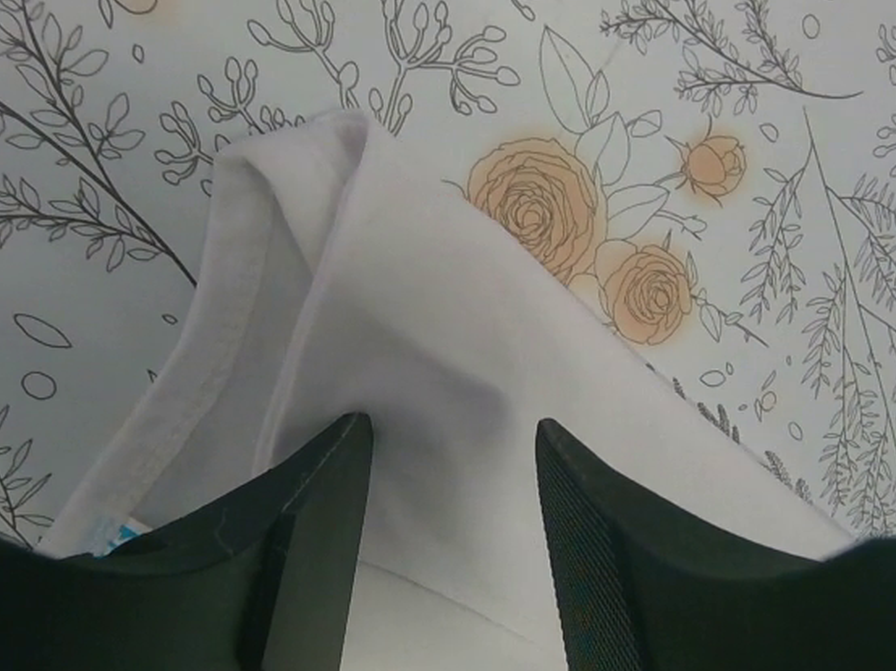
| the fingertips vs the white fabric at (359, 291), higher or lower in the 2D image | Lower. |
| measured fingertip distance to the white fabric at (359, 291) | 3.8 centimetres. |
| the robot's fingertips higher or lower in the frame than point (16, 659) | Higher. |
